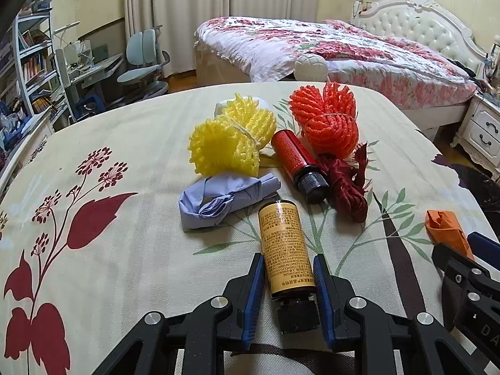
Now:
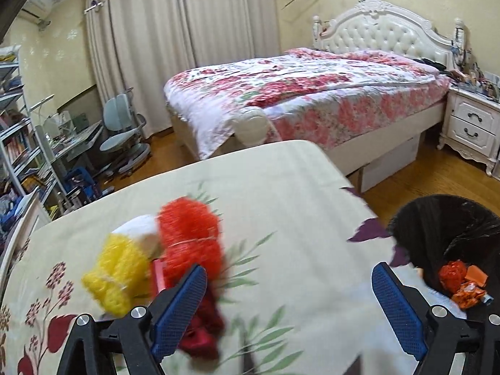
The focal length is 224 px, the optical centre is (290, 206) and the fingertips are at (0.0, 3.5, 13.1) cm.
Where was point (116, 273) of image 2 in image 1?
[250, 128]
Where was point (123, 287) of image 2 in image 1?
[256, 142]
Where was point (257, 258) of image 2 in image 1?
[373, 153]
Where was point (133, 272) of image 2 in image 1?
[267, 132]
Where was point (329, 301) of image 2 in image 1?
[431, 193]
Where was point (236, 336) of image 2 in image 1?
[375, 205]
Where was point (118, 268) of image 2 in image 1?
[251, 124]
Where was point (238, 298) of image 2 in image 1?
[368, 177]
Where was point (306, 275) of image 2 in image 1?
[412, 173]
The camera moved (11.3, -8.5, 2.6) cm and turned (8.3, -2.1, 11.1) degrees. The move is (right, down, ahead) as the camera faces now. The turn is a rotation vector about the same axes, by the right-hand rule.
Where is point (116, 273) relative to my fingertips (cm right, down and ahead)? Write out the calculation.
Match in image 1: (250, 128)
Lens distortion: too large to triangulate
Estimated depth ≈ 14.0 cm
Right of the camera ≈ -14.6 cm
Down from the camera ≈ 5.7 cm
From the fingertips = (right, down, depth) - fingertips = (-14.6, 5.7, 14.0) - (0.0, 3.5, 13.1) = (-14.6, 2.2, 0.9) cm
Between the fingers? no
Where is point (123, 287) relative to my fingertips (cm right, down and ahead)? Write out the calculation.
Match in image 1: (256, 142)
Lens distortion: too large to triangulate
Estimated depth ≈ 13.7 cm
Right of the camera ≈ -13.8 cm
Down from the camera ≈ 6.7 cm
From the fingertips = (right, down, depth) - fingertips = (-13.8, 6.7, 13.7) - (0.0, 3.5, 13.1) = (-13.8, 3.2, 0.6) cm
Between the fingers? no
